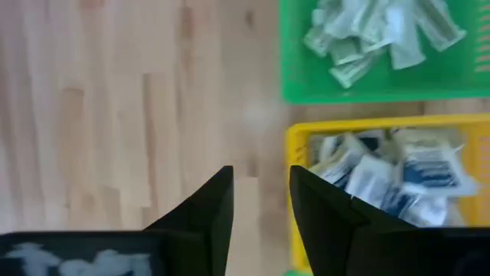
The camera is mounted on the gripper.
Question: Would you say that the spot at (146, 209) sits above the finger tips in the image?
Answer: no

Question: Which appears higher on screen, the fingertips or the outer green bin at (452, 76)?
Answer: the outer green bin at (452, 76)

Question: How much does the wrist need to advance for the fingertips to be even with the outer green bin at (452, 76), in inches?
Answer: ~3.9 inches

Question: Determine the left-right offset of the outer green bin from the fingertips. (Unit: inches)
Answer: right: 6.0 inches

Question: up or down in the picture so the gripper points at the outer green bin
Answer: up

